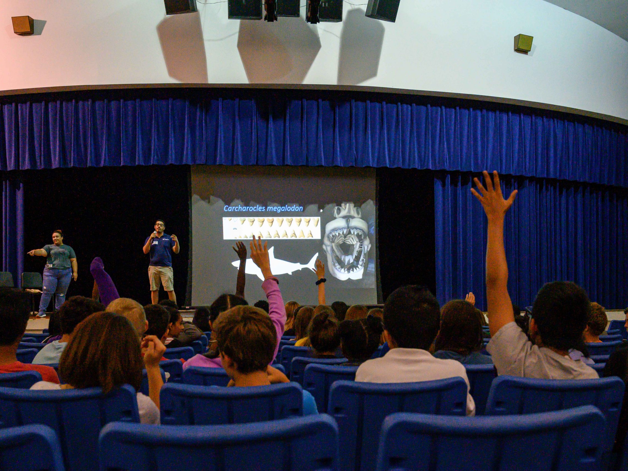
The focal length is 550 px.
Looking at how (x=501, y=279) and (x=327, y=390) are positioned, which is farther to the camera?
(x=327, y=390)

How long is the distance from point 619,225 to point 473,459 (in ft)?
37.7

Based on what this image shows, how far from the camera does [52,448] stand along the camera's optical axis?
0.86 metres

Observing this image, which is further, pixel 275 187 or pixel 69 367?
pixel 275 187

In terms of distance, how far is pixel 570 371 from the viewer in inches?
67.6

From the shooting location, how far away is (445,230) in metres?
9.59

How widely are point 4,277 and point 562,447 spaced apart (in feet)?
29.2

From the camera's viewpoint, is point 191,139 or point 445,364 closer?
point 445,364

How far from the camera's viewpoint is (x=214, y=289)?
9062 mm

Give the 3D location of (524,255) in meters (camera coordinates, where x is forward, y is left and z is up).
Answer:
(9.76, -3.71, -0.36)

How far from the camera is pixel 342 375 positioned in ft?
6.67

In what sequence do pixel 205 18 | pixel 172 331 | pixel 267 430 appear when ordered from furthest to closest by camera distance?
pixel 205 18
pixel 172 331
pixel 267 430

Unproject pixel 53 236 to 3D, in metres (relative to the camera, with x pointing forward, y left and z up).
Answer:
(8.13, 3.90, -0.01)

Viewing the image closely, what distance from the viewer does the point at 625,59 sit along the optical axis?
9919mm

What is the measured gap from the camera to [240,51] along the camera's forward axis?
7929 millimetres

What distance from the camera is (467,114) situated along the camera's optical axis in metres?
9.23

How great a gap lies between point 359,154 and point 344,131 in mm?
450

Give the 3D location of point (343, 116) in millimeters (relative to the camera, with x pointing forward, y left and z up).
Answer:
(8738, -474, 1902)

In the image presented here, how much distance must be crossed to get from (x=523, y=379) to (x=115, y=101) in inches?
324

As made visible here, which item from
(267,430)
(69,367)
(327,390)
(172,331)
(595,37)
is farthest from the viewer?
(595,37)

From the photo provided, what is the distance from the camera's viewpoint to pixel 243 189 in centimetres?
915

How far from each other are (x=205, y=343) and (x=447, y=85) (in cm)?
643

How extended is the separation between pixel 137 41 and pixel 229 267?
3.74m
